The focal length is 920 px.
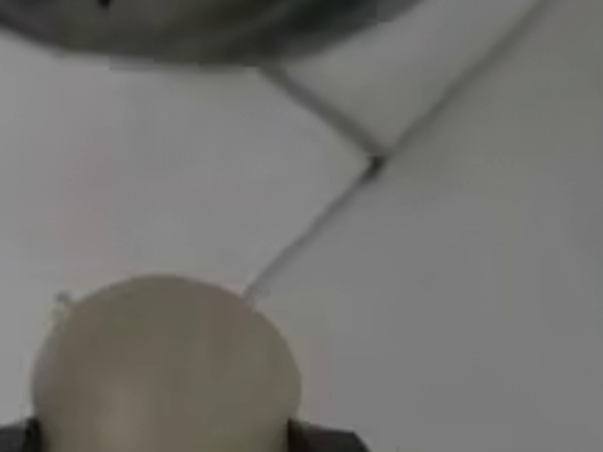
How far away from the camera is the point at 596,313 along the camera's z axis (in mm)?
629

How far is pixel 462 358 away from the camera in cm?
59.7

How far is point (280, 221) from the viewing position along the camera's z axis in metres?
0.595

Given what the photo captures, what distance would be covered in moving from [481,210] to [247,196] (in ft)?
0.510

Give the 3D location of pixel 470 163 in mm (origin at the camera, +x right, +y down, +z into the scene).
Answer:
(106, -41, 627)

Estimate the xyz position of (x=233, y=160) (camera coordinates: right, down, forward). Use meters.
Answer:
(-0.043, -0.040, 0.562)

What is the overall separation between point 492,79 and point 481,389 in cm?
20.1

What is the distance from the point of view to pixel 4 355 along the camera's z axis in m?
0.532

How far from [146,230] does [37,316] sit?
0.276 feet

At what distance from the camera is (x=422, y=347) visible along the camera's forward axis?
584 mm

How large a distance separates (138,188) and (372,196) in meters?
0.154

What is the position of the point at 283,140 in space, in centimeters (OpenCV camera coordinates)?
(-1.3, -5.3, 57.4)

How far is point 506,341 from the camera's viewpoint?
0.608 m

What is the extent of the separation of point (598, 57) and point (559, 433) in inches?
10.00

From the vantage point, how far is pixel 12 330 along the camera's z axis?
0.530m

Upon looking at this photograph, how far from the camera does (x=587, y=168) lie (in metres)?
0.661

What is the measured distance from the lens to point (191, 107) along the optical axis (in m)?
0.539

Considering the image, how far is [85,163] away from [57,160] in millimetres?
17
